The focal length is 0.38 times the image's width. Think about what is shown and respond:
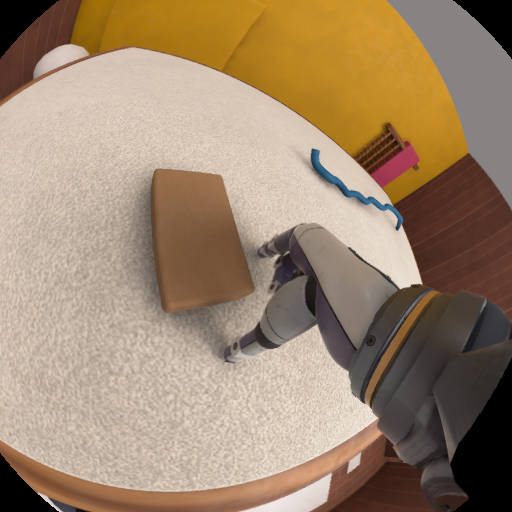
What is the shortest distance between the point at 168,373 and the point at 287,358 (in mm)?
127

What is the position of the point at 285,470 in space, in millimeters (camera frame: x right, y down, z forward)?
(35, 253, 126)

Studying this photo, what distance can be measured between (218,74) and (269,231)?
72.2 centimetres

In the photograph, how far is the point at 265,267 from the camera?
23.3 cm

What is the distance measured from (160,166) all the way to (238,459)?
13.49 inches

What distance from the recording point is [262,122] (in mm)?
435

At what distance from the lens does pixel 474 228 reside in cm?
106.4

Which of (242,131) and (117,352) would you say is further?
(242,131)

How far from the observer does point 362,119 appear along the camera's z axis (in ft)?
4.024

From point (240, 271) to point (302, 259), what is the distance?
0.070m

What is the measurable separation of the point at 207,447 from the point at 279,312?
0.152 m

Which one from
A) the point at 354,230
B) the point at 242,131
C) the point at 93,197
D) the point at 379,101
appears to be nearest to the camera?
the point at 93,197

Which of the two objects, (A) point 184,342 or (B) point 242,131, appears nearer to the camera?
(A) point 184,342

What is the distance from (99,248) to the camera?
0.451 feet

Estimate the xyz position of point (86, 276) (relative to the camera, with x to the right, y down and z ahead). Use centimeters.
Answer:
(-14.6, 1.8, 12.2)

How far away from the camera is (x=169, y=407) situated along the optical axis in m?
0.116

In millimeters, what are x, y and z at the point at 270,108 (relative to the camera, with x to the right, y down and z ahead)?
(51, -515, 544)

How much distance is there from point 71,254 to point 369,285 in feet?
0.715

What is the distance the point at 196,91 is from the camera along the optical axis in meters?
0.350

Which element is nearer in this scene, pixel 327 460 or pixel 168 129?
pixel 327 460

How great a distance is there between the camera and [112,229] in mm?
151

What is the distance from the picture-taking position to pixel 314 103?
1183 millimetres

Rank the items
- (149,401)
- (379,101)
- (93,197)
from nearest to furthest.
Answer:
(149,401) < (93,197) < (379,101)
